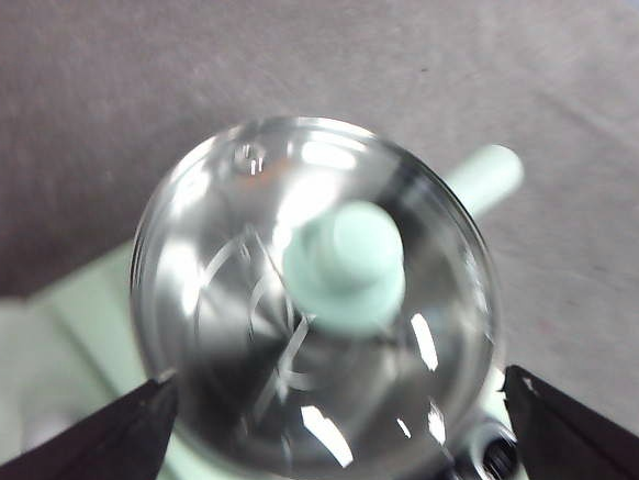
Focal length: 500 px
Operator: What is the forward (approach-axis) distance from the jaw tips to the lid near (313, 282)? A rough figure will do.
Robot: 0.06 meters
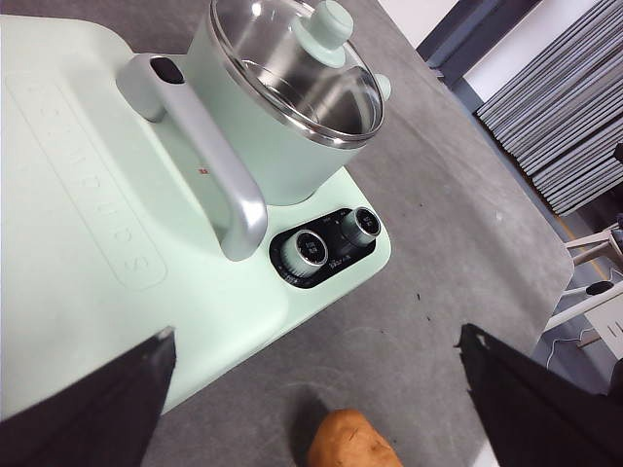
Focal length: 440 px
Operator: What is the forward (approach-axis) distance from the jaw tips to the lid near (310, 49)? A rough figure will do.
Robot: 0.23 meters
